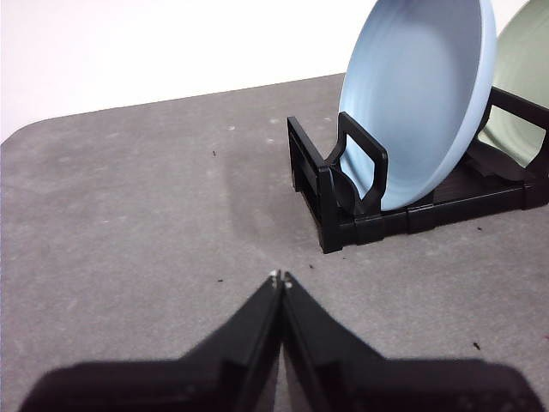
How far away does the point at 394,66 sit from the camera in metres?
0.363

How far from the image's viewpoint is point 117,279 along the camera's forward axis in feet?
1.038

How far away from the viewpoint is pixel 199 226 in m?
0.368

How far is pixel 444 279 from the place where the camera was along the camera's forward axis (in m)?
0.280

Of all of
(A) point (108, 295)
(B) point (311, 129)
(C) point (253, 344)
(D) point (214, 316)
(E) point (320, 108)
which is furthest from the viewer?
(E) point (320, 108)

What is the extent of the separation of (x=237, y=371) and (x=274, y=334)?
0.041 meters

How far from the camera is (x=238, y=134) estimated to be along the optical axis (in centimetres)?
54.7

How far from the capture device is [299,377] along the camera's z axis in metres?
0.091

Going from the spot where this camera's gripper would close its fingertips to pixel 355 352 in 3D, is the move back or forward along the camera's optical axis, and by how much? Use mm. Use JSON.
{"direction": "back", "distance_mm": 52}

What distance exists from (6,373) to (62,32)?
0.575 metres

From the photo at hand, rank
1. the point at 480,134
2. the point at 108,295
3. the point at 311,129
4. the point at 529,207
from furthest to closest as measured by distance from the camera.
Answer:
the point at 311,129 → the point at 480,134 → the point at 529,207 → the point at 108,295

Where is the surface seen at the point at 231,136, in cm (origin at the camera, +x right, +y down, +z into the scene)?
(-6.9, -9.7, 54.1)

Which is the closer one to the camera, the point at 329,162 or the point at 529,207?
the point at 529,207

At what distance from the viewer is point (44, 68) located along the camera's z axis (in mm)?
654

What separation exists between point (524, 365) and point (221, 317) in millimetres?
187

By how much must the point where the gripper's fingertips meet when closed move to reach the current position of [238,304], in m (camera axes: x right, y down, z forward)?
(-0.031, 0.044, 0.149)

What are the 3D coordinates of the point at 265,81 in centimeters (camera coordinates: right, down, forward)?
(-2.9, -23.4, 73.3)

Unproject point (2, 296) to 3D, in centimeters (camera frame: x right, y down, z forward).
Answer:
(-22.4, 7.2, 31.4)

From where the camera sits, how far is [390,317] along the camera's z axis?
10.14 inches

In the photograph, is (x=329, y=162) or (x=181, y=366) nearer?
(x=181, y=366)

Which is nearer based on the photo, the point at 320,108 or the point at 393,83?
the point at 393,83

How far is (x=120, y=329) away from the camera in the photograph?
27.2cm

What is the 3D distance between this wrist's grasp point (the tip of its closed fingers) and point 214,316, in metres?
0.157

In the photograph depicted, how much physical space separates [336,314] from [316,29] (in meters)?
0.587

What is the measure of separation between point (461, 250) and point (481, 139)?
0.168 m

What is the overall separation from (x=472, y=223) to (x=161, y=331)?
0.855ft

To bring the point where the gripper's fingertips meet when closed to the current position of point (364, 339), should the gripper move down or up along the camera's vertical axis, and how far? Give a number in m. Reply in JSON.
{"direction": "down", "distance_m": 0.057}
